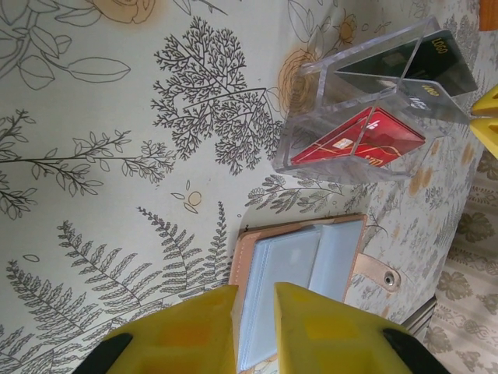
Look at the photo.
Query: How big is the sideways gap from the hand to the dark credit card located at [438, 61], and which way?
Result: Estimate: 3.7in to the right.
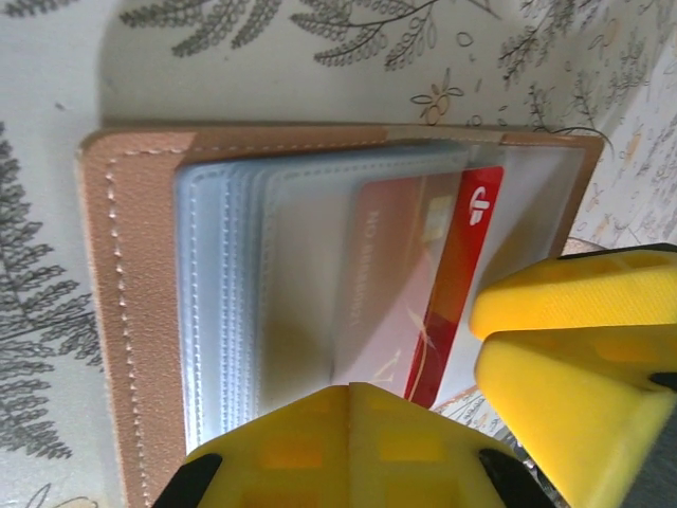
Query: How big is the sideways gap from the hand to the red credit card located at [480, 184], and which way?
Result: Estimate: 1.3in to the right.
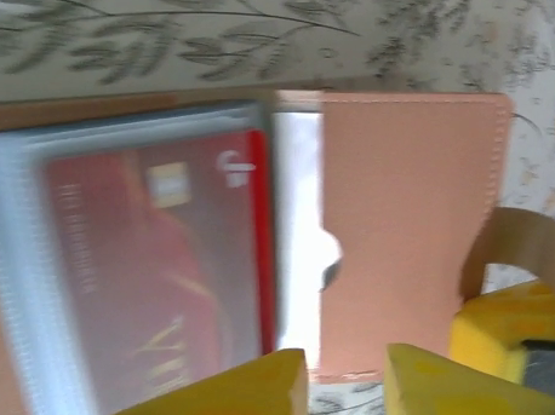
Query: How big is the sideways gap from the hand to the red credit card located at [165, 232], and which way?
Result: Estimate: 1.8in to the left.
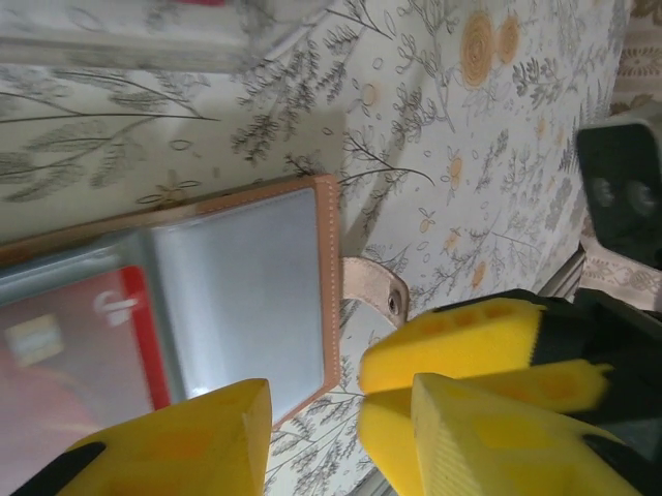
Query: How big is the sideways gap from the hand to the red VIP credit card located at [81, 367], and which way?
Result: Estimate: 2.6in to the left.
